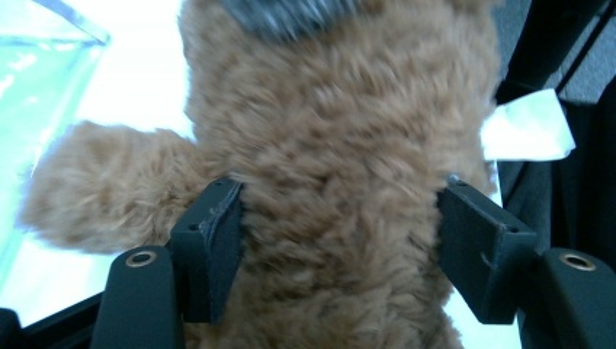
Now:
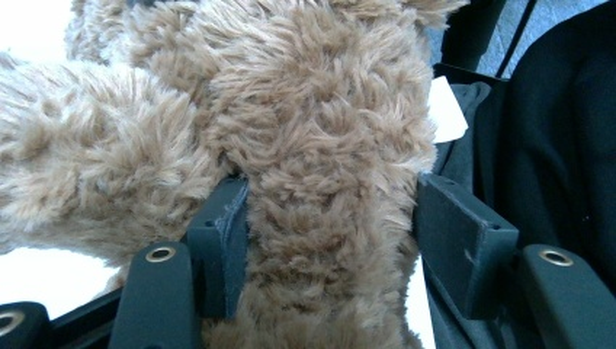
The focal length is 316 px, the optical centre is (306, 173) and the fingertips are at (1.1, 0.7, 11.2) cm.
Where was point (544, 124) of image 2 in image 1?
out of view
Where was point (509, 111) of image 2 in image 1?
[599, 136]
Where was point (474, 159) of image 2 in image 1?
[553, 185]
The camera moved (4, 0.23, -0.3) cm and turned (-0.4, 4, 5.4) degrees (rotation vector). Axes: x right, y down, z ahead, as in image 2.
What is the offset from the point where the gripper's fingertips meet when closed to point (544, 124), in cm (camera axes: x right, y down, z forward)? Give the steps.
In image 1: out of view, so can't triangulate
Estimated depth: about 24.2 cm
Right of the camera: about 18.4 cm
Down from the camera: about -3.8 cm
From the fingertips = (right, down, depth) - fingertips = (18.4, -3.8, 24.2) - (1.1, 0.7, 11.2) = (17.3, -4.5, 13.0) cm
Between the fingers? no
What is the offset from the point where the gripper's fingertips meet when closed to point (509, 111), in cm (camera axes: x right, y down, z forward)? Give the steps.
In image 1: (599, 136)
Lens distortion: small
Corrected for the turn = (599, 136) rotated by (0.4, -4, -5.4) degrees = (556, 111)
Parallax in x = 556 - 509 = 47 px
Pixels from centre = 556 - 306 = 250 px
Depth = (focal length * move right - pixels from centre * move ahead) / parallax = (316 * 4 - 250 * (-0.3)) / 47 = (1264 - (-75)) / 47 = 1339 / 47 = 28.5 cm
Right of the camera: about 18.5 cm
Down from the camera: about -5.7 cm
From the fingertips = (right, down, depth) - fingertips = (18.5, -5.7, 28.5) - (1.1, 0.7, 11.2) = (17.4, -6.4, 17.3) cm
Between the fingers? no
